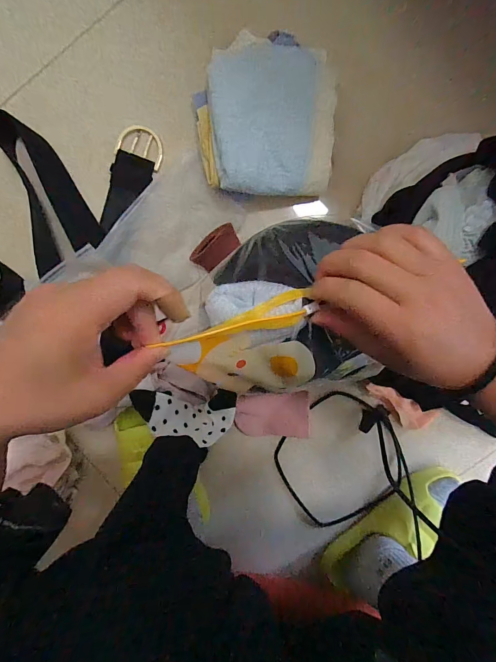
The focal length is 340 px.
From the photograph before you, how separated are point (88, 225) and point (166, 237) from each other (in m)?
0.10

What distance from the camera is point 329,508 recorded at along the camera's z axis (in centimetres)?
50.7

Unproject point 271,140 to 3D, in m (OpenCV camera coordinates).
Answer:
(0.028, -0.225, 0.404)

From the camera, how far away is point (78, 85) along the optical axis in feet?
1.40

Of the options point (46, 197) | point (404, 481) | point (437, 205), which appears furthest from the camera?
point (404, 481)

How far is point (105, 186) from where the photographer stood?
0.45 meters

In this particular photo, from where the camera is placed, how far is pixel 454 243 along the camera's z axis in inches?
12.85

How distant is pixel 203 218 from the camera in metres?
0.46

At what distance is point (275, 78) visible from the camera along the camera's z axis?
1.298 ft

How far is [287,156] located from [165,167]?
6.37 inches

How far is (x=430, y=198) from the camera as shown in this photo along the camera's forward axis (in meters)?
0.33

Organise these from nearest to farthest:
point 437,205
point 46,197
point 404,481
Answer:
1. point 437,205
2. point 46,197
3. point 404,481

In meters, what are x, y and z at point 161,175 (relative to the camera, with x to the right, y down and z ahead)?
(-0.115, -0.205, 0.453)

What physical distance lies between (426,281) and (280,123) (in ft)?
1.01

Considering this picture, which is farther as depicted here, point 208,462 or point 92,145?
point 208,462

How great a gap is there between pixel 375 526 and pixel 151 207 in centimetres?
55.1

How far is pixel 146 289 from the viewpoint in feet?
0.56

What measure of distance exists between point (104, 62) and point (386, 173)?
1.225 feet

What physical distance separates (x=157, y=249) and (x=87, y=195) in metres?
0.12

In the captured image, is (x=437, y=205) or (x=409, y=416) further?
(x=409, y=416)

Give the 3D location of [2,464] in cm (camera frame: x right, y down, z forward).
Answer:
(-15.3, 8.3, 20.9)

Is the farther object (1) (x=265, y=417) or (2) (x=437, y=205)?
(1) (x=265, y=417)

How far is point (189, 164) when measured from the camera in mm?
455
